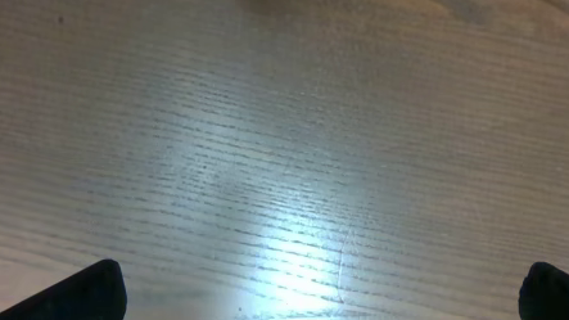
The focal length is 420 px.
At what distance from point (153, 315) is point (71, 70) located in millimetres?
154

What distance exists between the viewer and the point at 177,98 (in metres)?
0.22

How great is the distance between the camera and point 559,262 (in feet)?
0.83

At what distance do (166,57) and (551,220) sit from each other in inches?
9.50

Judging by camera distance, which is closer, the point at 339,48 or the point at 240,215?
the point at 339,48

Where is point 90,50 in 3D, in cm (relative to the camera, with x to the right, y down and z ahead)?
(-9.6, -5.5, 21.3)

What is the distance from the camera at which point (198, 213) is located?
245 millimetres

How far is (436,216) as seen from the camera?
0.797 ft

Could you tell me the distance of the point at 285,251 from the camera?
0.829 feet

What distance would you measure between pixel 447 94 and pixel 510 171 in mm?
62

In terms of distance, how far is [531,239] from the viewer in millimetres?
247

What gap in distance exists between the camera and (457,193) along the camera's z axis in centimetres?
23.7

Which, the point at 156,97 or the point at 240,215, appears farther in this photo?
the point at 240,215

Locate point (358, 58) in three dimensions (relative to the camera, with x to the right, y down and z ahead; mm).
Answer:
(39, -53, 211)

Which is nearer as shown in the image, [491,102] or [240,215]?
[491,102]

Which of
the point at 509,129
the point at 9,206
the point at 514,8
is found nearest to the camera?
the point at 514,8

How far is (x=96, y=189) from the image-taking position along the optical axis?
241 mm

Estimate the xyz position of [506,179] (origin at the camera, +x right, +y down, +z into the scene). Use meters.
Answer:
(0.130, 0.011, 0.234)

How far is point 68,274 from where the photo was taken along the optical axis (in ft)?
0.85

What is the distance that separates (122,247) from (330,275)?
124 millimetres

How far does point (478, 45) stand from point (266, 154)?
0.416 feet

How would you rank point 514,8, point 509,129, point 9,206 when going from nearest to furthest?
point 514,8 < point 509,129 < point 9,206

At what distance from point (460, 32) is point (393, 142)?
67mm
